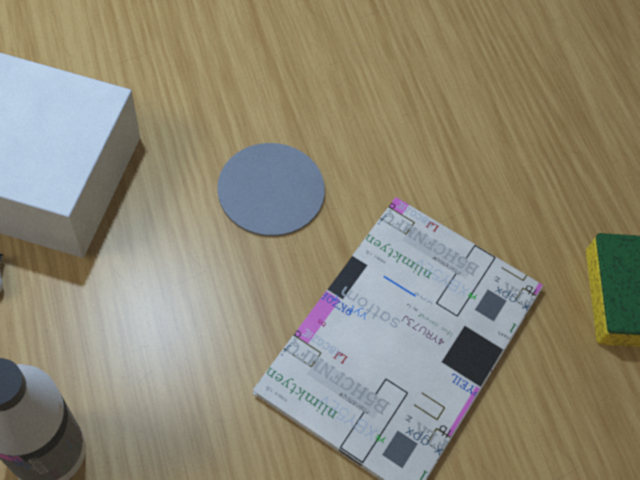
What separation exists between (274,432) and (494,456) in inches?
6.87

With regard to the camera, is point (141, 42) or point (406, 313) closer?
point (406, 313)

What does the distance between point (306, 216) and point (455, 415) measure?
0.215 metres

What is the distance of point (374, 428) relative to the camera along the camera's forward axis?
706 mm

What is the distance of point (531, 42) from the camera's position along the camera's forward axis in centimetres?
91.5

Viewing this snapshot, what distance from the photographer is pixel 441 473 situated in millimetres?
702

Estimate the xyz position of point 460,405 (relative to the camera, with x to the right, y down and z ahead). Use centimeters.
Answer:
(11.2, 13.2, 72.0)

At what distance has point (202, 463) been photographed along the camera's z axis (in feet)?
2.272

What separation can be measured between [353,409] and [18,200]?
0.310 meters

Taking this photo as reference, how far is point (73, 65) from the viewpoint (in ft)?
2.820

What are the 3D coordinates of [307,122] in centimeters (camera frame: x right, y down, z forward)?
(-1.2, -11.0, 84.8)

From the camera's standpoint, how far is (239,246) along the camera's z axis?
2.566 ft

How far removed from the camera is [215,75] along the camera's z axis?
34.10 inches

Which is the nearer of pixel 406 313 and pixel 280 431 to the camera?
pixel 280 431

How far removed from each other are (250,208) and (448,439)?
0.856ft

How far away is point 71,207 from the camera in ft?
2.316

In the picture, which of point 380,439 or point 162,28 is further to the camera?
point 162,28
